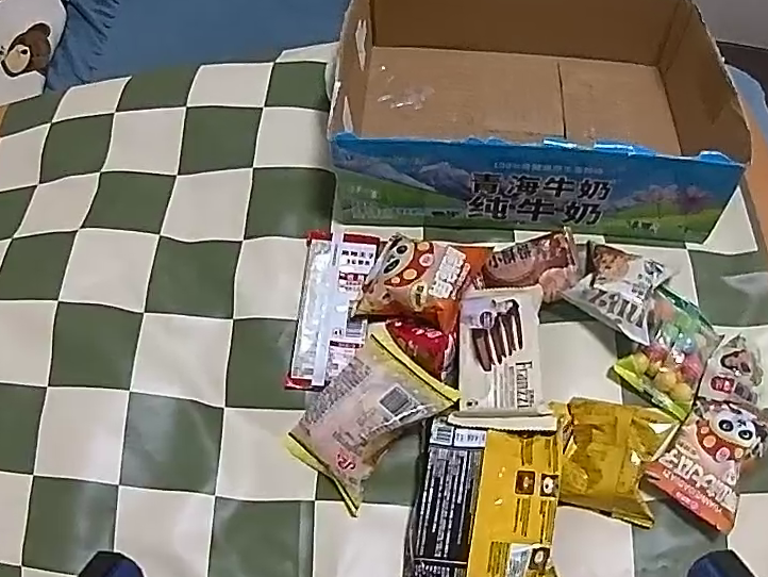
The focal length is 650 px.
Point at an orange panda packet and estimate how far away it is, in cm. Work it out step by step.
Pixel: (418, 278)
Edges: (414, 320), (429, 239)
Size in pixels = sqrt((429 - 414)^2 + (320 - 239)^2) = 82 px
Physical size ≈ 6.4 cm
Distance from the camera = focal length * physical size / size in pixels = 650 * 6.4 / 82 = 50.7 cm
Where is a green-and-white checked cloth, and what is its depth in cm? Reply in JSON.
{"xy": [87, 340], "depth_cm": 48.6}
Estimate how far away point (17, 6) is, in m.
1.10
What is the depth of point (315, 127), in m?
0.58
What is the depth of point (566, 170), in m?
0.47
